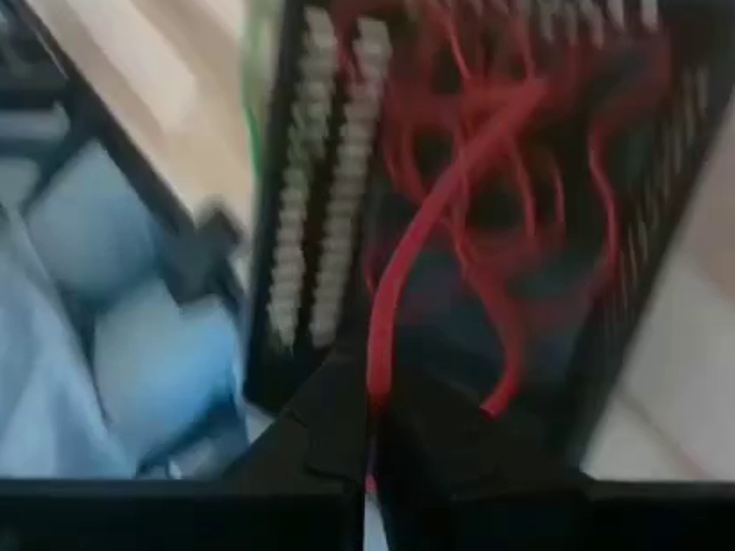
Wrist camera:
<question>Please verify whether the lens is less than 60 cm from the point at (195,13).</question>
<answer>Yes</answer>
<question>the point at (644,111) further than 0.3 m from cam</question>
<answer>No</answer>
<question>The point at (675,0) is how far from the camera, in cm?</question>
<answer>12.0 cm</answer>
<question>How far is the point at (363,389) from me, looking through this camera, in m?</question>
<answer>0.084 m</answer>
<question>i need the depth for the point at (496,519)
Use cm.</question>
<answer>5.2 cm</answer>
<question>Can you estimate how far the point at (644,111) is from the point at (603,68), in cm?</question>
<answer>1.6 cm</answer>
